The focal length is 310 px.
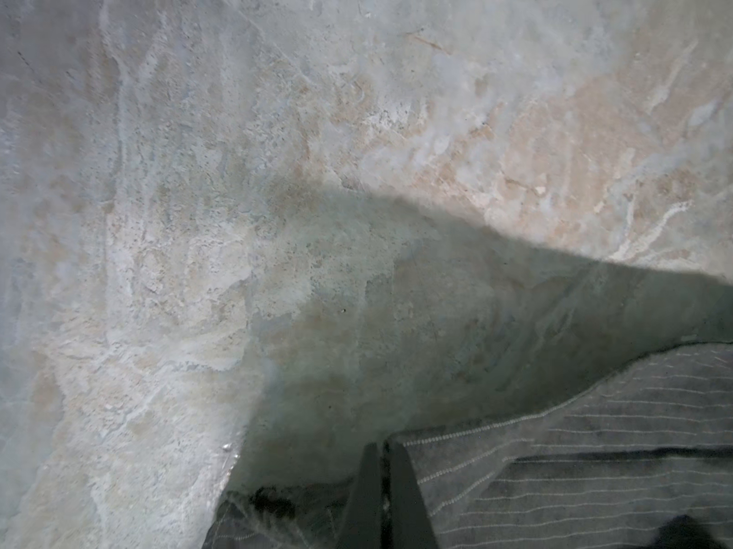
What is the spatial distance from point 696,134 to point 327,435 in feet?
1.21

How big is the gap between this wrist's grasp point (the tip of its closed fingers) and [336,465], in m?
0.12

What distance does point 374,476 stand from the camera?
81 millimetres

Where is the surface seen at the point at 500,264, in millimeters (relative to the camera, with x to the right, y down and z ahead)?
(97, -6, 216)

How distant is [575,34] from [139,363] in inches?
13.89

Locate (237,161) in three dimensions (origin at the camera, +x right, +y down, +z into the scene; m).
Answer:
(-0.074, -0.060, 0.183)

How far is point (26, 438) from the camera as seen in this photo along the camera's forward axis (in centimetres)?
16.7

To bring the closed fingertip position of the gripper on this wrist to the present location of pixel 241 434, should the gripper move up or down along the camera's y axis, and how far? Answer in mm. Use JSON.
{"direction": "down", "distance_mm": 37}

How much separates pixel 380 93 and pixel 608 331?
0.24 m

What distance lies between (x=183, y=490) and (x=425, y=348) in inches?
6.47

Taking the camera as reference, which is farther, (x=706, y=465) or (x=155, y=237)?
(x=706, y=465)

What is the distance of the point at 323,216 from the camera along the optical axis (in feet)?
0.63

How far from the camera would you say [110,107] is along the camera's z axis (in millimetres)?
171

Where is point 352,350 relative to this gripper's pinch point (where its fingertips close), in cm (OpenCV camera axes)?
(-1.3, -0.7, 10.5)

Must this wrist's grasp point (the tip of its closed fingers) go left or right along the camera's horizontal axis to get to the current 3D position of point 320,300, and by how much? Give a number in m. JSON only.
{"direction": "left", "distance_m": 0.032}

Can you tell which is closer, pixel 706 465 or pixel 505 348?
pixel 505 348

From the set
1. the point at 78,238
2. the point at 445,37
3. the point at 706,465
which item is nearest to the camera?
the point at 78,238

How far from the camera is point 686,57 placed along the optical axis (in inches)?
9.52

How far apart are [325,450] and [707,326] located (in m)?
0.34

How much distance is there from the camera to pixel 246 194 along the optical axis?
184 millimetres

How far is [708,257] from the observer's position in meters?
0.25

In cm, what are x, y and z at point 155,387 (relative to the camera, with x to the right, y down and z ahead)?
(-11.8, 6.0, 17.8)

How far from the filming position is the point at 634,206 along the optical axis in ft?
0.78

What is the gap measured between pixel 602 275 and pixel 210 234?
0.28 meters

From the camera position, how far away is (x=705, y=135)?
24.8 centimetres

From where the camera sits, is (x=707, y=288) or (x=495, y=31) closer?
(x=495, y=31)

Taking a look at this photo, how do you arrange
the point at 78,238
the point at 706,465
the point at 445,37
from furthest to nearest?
the point at 706,465
the point at 445,37
the point at 78,238
